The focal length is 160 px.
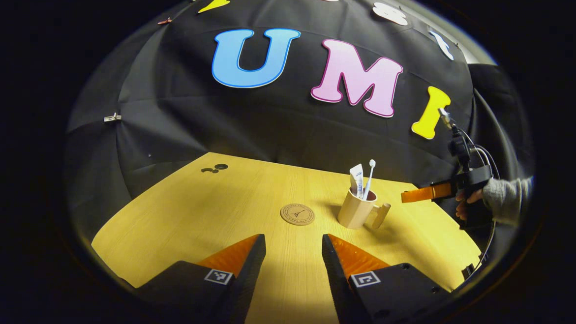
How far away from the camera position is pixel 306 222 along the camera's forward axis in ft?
1.124

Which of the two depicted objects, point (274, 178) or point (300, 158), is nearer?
point (274, 178)

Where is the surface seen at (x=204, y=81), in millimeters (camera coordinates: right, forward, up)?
(-339, 493, 371)

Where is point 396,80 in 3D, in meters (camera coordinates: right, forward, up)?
(0.448, 0.461, 0.399)

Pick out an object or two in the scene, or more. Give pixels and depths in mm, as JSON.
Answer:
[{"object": "coaster", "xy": [297, 214], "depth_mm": 369}, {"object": "table", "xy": [204, 208], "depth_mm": 330}, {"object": "cup", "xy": [357, 209], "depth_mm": 313}]

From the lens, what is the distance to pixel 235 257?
9.4cm

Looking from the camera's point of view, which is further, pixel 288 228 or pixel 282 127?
pixel 282 127

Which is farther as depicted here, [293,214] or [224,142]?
[224,142]

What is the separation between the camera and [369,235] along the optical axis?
1.010 ft

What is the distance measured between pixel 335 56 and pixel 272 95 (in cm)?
30.3

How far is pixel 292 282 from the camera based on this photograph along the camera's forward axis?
0.605 feet

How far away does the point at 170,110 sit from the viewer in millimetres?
510

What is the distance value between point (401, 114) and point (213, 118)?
79.6 centimetres

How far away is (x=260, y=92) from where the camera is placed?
0.528 m

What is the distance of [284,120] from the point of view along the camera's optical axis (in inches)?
23.00

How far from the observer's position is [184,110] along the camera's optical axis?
53.4 cm

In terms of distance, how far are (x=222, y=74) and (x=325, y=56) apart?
0.396 m

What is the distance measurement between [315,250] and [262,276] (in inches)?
4.76
